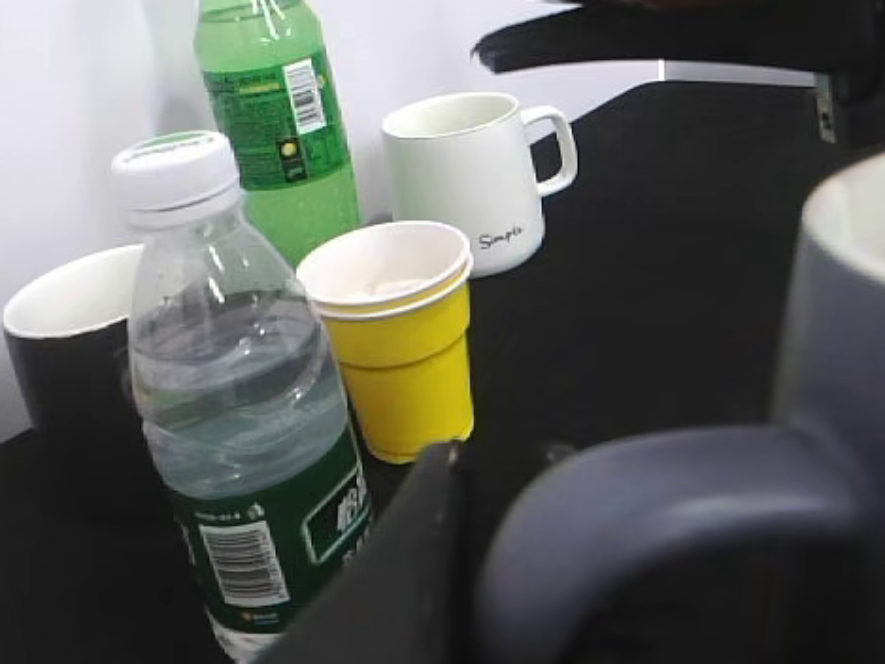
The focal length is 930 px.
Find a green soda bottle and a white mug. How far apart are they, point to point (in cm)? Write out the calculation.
Green soda bottle: at (270, 57), depth: about 42.8 cm
White mug: at (467, 180), depth: about 51.1 cm
Gap in the image plane: about 10.2 cm
Depth gap = 51.1 - 42.8 = 8.3 cm
Distance = sqrt(gap in the image plane^2 + depth gap^2) = sqrt(10.2^2 + 8.3^2) = 13.2 cm
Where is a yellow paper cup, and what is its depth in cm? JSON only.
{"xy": [397, 336], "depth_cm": 35.3}
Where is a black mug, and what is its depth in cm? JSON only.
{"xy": [70, 353], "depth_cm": 35.4}
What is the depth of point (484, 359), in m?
0.444
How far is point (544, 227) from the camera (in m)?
0.548
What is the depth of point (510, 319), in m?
0.475
